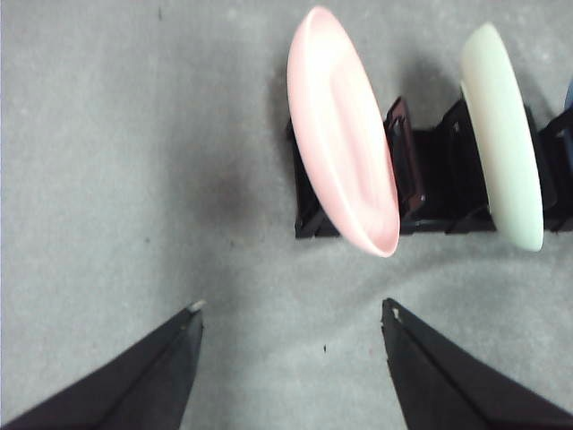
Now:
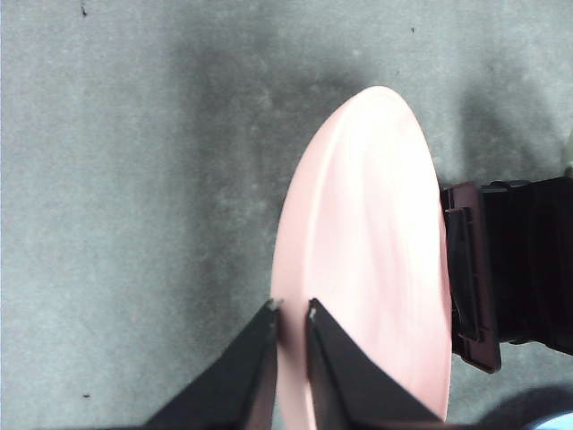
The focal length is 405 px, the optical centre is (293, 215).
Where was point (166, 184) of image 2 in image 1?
[207, 116]
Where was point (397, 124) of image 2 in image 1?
[354, 59]
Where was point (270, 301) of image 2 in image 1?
on the gripper
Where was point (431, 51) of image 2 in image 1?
[377, 55]
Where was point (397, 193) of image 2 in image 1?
[357, 101]
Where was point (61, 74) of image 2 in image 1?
[144, 50]
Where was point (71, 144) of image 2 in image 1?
[148, 88]
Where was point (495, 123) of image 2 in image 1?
[423, 98]
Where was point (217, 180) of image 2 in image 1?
[240, 116]
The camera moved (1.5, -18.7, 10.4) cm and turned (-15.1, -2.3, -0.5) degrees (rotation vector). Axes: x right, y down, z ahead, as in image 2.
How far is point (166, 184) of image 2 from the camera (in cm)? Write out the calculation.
Match in image 1: (207, 116)
Lens distortion: small
Corrected for the turn = (207, 116) rotated by (15.1, 2.3, 0.5) degrees = (217, -7)
Parallax in y = -7 - 184 = -191 px
Pixels from centre = -7 - 215 = -222 px
Depth = (focal length × move down - pixels from centre × move ahead) / parallax = (405 × (-18.7) - (-222) × 10.4) / (-191) = (-7573.5 - (-2308.8)) / (-191) = -5264.7 / (-191) = 27.6 cm
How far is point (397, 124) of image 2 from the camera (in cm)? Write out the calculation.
Match in image 1: (354, 59)
Lens distortion: small
Corrected for the turn = (354, 59) rotated by (15.1, 2.3, 0.5) degrees = (384, -82)
Parallax in y = -82 - 124 = -206 px
Pixels from centre = -82 - 215 = -297 px
Depth = (focal length × move down - pixels from centre × move ahead) / parallax = (405 × (-18.7) - (-297) × 10.4) / (-206) = (-7573.5 - (-3088.8)) / (-206) = -4484.7 / (-206) = 21.8 cm
